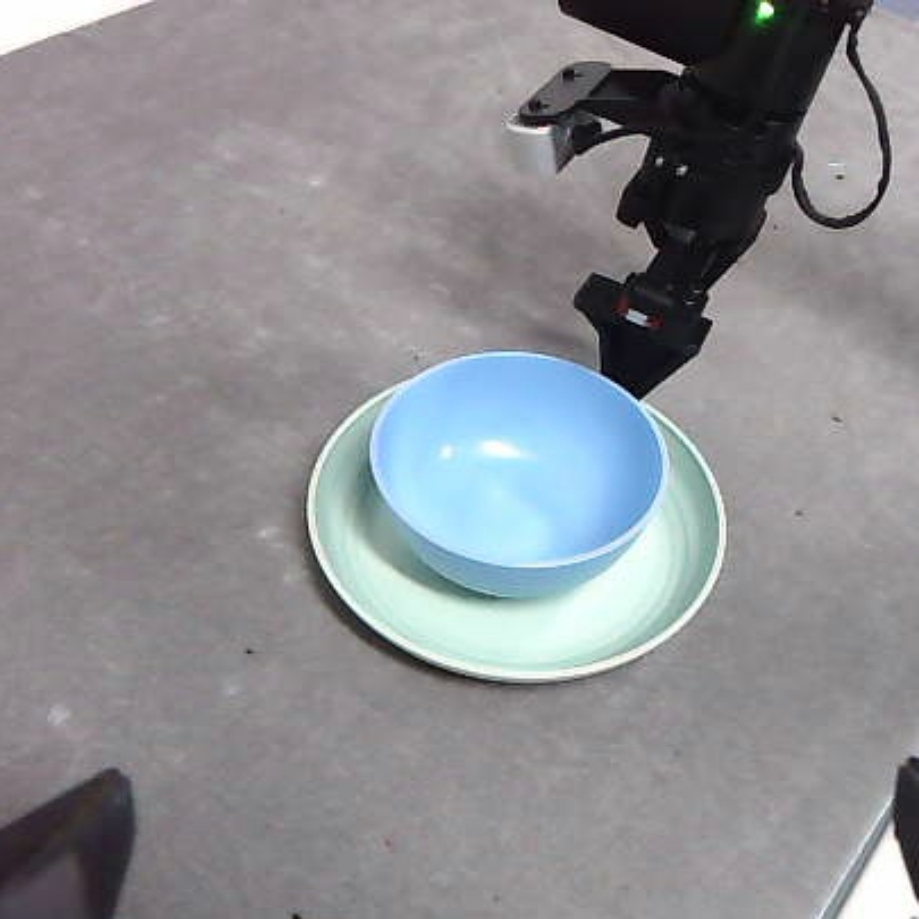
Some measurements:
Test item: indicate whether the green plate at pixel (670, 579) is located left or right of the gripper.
right
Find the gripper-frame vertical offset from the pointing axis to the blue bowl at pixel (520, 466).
down 7.6 cm
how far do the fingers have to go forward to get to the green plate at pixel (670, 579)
~34.7 cm
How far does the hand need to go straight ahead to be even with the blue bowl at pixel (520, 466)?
~40.5 cm
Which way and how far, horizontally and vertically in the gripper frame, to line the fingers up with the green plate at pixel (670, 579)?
right 7.1 cm, down 11.5 cm
